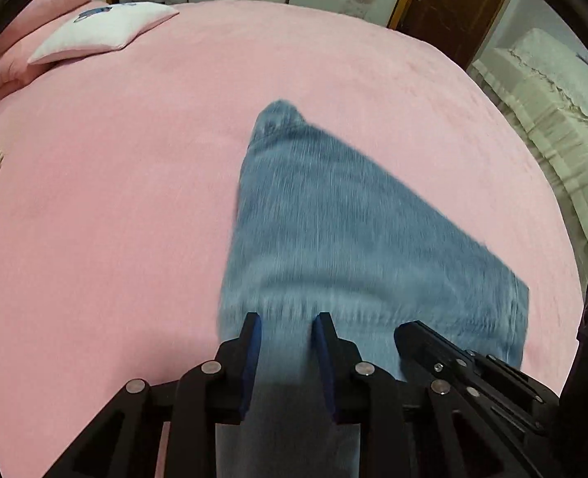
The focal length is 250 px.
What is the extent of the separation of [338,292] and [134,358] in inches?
5.32

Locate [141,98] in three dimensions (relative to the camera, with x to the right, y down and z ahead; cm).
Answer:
(-20.6, -19.9, 26.4)

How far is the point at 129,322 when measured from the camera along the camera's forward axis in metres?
0.14

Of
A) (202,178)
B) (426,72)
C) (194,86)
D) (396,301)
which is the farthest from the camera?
(426,72)

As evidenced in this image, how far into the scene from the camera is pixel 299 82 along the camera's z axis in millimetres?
324

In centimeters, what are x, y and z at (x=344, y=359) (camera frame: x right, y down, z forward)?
(1.8, 4.2, 8.2)

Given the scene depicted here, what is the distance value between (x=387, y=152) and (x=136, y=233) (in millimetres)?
266

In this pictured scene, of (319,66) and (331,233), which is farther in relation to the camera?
(319,66)

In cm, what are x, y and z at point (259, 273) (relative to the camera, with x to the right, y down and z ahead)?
(-1.9, 1.9, 13.8)

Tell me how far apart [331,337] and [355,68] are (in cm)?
48.8

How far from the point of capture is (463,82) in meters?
0.59

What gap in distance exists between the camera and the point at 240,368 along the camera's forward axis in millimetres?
73

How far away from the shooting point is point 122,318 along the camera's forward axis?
0.445ft

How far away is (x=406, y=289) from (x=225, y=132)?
0.22 metres

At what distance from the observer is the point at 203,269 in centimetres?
16.5

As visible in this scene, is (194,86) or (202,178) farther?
(194,86)

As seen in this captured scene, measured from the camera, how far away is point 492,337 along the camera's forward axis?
16.0 centimetres

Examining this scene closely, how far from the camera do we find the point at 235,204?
0.20 meters

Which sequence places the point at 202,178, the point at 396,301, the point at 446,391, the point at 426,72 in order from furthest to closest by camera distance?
the point at 426,72, the point at 202,178, the point at 396,301, the point at 446,391

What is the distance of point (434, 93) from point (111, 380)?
0.68 metres

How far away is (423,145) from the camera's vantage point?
0.970 feet

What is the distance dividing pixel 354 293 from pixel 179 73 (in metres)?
0.40

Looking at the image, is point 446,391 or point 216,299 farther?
point 216,299
